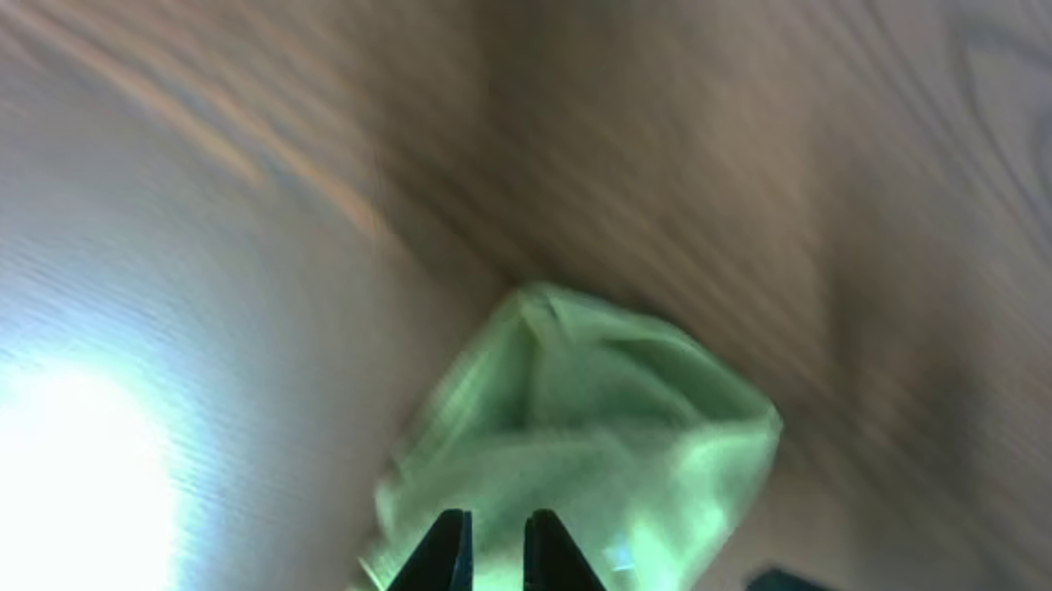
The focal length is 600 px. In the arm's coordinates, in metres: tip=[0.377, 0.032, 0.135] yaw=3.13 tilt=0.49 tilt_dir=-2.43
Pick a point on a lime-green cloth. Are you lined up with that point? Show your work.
Lime-green cloth: at (601, 376)
Going straight down, the gripper lands at: (349, 368)
Error right in the image ≈ 0.104 m
Error up in the image ≈ -0.008 m
Image right, in the arm's axes = (cos(yaw), sin(yaw)) = (cos(3.13), sin(3.13)) = (-1.000, 0.012)
Image up, in the arm's axes = (-sin(yaw), cos(yaw)) = (-0.012, -1.000)
Move = error right · image right + error up · image up = 0.104 · (-1.000, 0.012) + (-0.008) · (-0.012, -1.000) = (-0.104, 0.009) m
Goal = tip + move = (0.377, 0.032) + (-0.104, 0.009) = (0.273, 0.041) m
Length of the move = √((-0.104)² + 0.009²) = 0.104 m
Lined up (within 0.02 m)? 0.104 ≥ 0.02, so no
